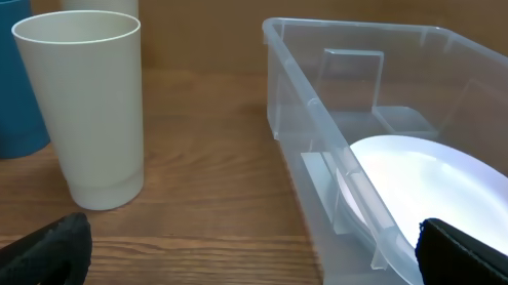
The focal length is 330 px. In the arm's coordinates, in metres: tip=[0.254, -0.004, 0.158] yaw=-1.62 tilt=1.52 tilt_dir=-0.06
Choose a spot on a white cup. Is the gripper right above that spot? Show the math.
White cup: pixel (78, 44)
Where the gripper would land: below the picture
Offset right in the picture ≈ -0.118 m
Offset up in the picture ≈ 0.149 m
Picture right, in the arm's axes = (cos(yaw), sin(yaw)) = (cos(-1.62), sin(-1.62)) = (-0.049, -0.999)
Picture up, in the arm's axes = (-sin(yaw), cos(yaw)) = (0.999, -0.049)
Move = offset right × picture right + offset up × picture up = -0.118 × (-0.049, -0.999) + 0.149 × (0.999, -0.049) = (0.155, 0.111) m
New position = tip + move = (0.254, -0.004) + (0.155, 0.111) = (0.409, 0.107) m
Length of the move = √(0.155² + 0.111²) = 0.191 m
Lined up (within 0.02 m)? 0.191 ≥ 0.02, so no
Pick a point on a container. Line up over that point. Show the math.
Container: pixel (370, 79)
Where the gripper would land: below the picture
Offset right in the picture ≈ 0.181 m
Offset up in the picture ≈ 0.387 m
Picture right, in the arm's axes = (cos(yaw), sin(yaw)) = (cos(-1.62), sin(-1.62)) = (-0.049, -0.999)
Picture up, in the arm's axes = (-sin(yaw), cos(yaw)) = (0.999, -0.049)
Move = offset right × picture right + offset up × picture up = 0.181 × (-0.049, -0.999) + 0.387 × (0.999, -0.049) = (0.378, -0.200) m
New position = tip + move = (0.254, -0.004) + (0.378, -0.200) = (0.632, -0.204) m
Length of the move = √(0.378² + (-0.200)²) = 0.428 m
Lined up to begin with (within 0.02 m)? 0.428 ≥ 0.02, so no
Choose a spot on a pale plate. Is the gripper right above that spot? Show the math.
Pale plate: pixel (434, 182)
Where the gripper would land: below the picture
Offset right in the picture ≈ 0.204 m
Offset up in the picture ≈ 0.201 m
Picture right, in the arm's axes = (cos(yaw), sin(yaw)) = (cos(-1.62), sin(-1.62)) = (-0.049, -0.999)
Picture up, in the arm's axes = (-sin(yaw), cos(yaw)) = (0.999, -0.049)
Move = offset right × picture right + offset up × picture up = 0.204 × (-0.049, -0.999) + 0.201 × (0.999, -0.049) = (0.191, -0.214) m
New position = tip + move = (0.254, -0.004) + (0.191, -0.214) = (0.445, -0.218) m
Length of the move = √(0.191² + (-0.214)²) = 0.287 m
Lined up (within 0.02 m)? 0.287 ≥ 0.02, so no
